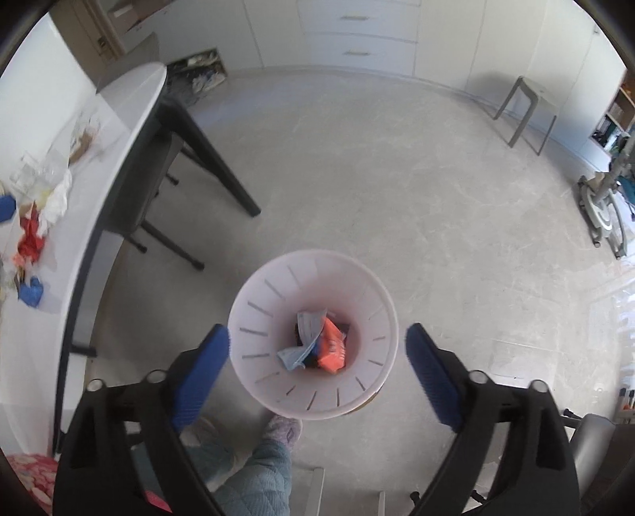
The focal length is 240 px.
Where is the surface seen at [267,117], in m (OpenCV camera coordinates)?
(-0.303, -0.890, 1.303)

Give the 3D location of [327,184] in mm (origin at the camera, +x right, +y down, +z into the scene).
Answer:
(50, -349, 1062)

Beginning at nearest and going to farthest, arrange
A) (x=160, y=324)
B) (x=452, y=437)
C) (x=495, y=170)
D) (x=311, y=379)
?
(x=311, y=379), (x=452, y=437), (x=160, y=324), (x=495, y=170)

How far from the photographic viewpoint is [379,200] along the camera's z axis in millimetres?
1004

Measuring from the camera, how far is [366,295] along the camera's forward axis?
15.92 inches

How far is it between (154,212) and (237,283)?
2.414ft

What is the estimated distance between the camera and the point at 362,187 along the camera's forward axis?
3.395 ft

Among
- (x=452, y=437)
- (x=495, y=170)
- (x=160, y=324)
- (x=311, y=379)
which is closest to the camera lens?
(x=311, y=379)

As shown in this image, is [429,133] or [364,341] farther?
[429,133]

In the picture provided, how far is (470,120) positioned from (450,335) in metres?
1.325

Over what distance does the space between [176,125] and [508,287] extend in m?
1.320

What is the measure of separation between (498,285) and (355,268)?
0.833 metres

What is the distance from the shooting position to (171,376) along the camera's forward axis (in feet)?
0.261

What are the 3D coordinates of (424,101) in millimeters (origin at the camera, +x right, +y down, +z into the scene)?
(705, -1053, 1233)

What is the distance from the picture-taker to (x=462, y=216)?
934mm

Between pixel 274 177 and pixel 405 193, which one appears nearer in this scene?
pixel 405 193

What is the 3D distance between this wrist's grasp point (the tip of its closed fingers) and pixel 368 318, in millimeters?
344

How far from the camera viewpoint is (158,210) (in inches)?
45.31

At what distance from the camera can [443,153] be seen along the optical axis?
3.499 feet

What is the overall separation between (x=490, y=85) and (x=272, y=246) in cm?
181.5

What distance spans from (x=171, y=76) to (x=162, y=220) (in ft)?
6.571

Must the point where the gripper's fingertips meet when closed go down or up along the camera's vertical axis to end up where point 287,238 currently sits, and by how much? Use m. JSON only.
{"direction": "up", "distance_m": 0.132}

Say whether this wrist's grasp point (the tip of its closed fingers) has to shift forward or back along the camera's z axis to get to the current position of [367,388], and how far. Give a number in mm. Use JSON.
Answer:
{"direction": "forward", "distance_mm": 188}

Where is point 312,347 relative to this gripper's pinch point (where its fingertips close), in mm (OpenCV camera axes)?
(-9, 141, 364)

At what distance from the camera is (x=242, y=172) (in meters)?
1.152

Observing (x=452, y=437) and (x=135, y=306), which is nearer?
(x=452, y=437)

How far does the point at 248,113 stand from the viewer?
4.432ft
